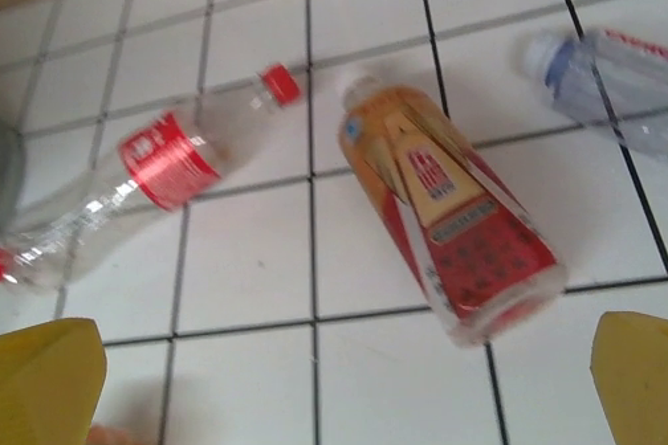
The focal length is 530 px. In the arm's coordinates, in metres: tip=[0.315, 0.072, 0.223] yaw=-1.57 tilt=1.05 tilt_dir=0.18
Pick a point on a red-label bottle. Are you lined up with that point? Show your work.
Red-label bottle: pixel (139, 176)
Going straight down, the gripper lands at: (473, 429)
Offset right in the picture ≈ -0.189 m
Offset up in the picture ≈ 0.150 m
Picture right, in the arm's axes = (cos(yaw), sin(yaw)) = (cos(-1.57), sin(-1.57)) = (0.001, -1.000)
Picture up, in the arm's axes = (-sin(yaw), cos(yaw)) = (1.000, 0.001)
Move = offset right × picture right + offset up × picture up = -0.189 × (0.001, -1.000) + 0.150 × (1.000, 0.001) = (0.150, 0.189) m
Goal = tip + move = (0.315, 0.072) + (0.150, 0.189) = (0.465, 0.261) m
Length of the move = √(0.150² + 0.189²) = 0.241 m
Lined up (within 0.02 m)? 0.241 ≥ 0.02, so no
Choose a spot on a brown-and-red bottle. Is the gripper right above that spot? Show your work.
Brown-and-red bottle: pixel (457, 220)
Going straight down, the gripper lands at: (473, 429)
Offset right in the picture ≈ 0.011 m (measured parallel to the ground, though from here the point appears left of the landing spot)
Offset up in the picture ≈ 0.086 m
Picture right, in the arm's axes = (cos(yaw), sin(yaw)) = (cos(-1.57), sin(-1.57)) = (0.001, -1.000)
Picture up, in the arm's axes = (-sin(yaw), cos(yaw)) = (1.000, 0.001)
Move = offset right × picture right + offset up × picture up = 0.011 × (0.001, -1.000) + 0.086 × (1.000, 0.001) = (0.086, -0.011) m
Goal = tip + move = (0.315, 0.072) + (0.086, -0.011) = (0.401, 0.061) m
Length of the move = √(0.086² + (-0.011)²) = 0.087 m
Lined up (within 0.02 m)? 0.087 ≥ 0.02, so no
